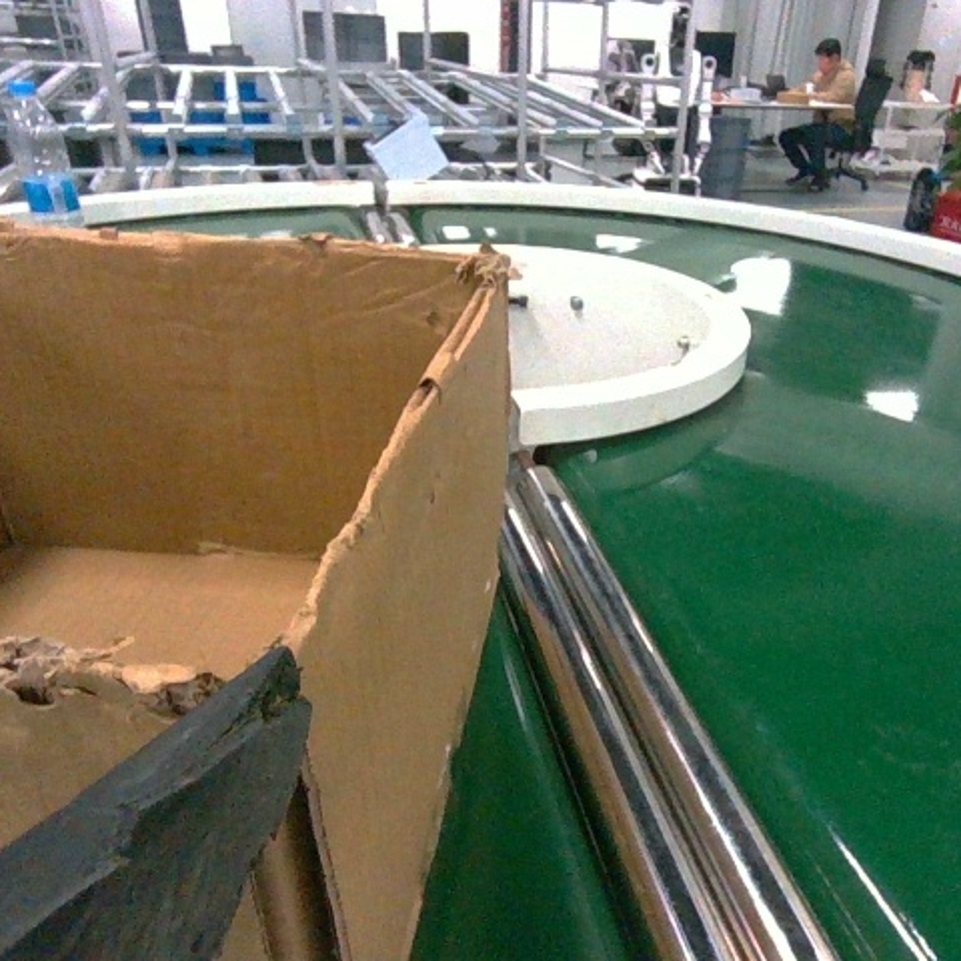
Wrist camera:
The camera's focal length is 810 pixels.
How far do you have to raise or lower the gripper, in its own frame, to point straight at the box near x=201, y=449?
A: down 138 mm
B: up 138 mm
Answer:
A
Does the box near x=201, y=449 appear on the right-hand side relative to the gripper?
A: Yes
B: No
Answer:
B
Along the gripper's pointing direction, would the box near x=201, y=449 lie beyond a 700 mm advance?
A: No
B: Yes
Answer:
A
